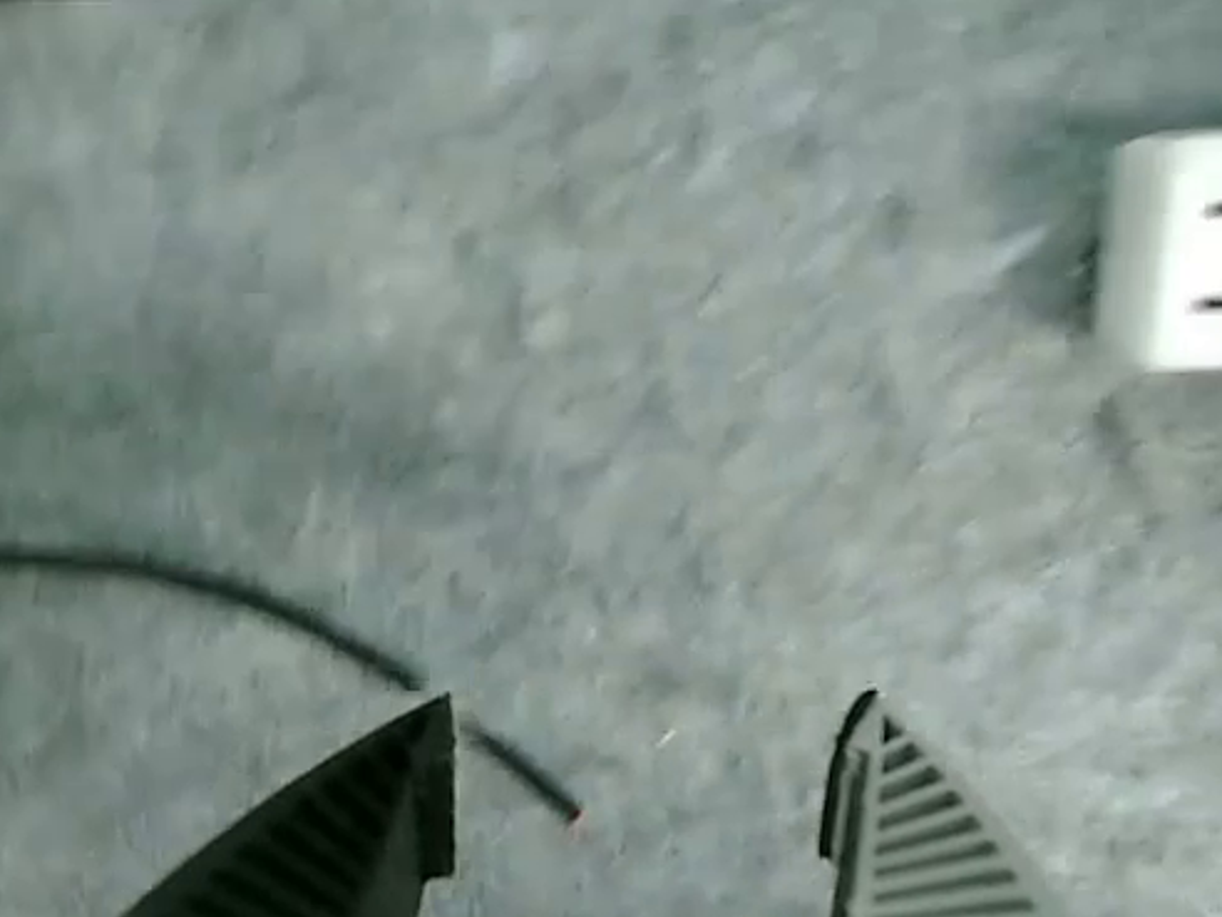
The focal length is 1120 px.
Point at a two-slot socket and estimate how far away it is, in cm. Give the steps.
Pixel: (1208, 249)
Endpoints: (1198, 132), (1198, 371)
Apparent span = 371 - 132 = 239 px
Physical span ≈ 3.0 cm
Distance from the camera = focal length * physical span / apparent span = 1120 * 3.0 / 239 = 14.1 cm
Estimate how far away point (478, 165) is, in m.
0.17
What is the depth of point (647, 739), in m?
0.19
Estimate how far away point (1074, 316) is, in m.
0.16
